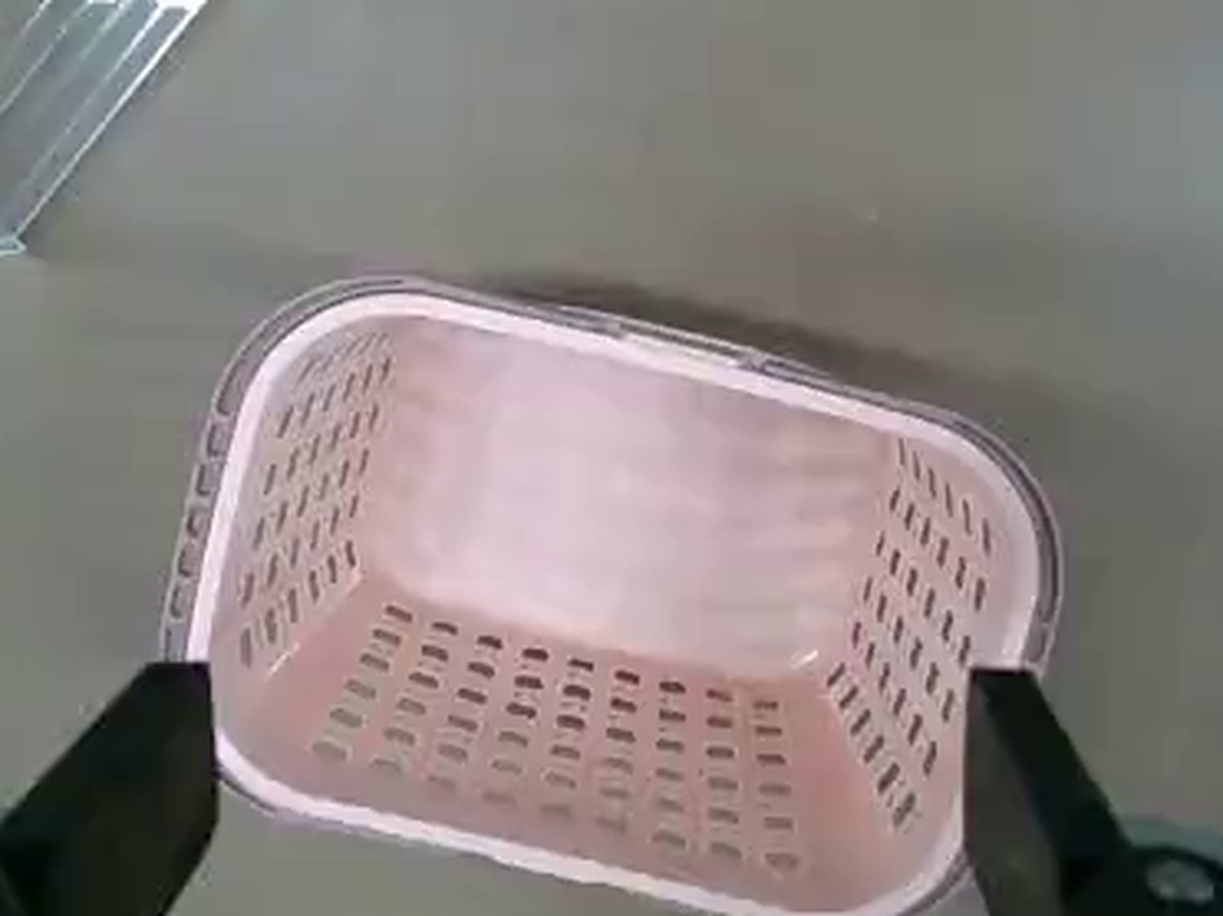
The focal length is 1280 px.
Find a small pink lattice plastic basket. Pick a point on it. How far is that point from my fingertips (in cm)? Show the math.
Where the fingertips would meet: at (597, 686), depth: about 15.6 cm
Small pink lattice plastic basket: at (581, 598), depth: about 61.0 cm
Ahead = object depth - fingertip depth = 61.0 - 15.6 = 45.4 cm
Right of the fingertips: about -3.1 cm
Down from the fingertips: about 10.5 cm
Straight-line distance = sqrt(ahead^2 + right^2 + down^2) = sqrt(45.4^2 + (-3.1)^2 + 10.5^2) = 46.7 cm
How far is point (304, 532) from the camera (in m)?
0.527
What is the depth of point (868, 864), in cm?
46.8
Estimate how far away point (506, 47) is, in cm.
59.4
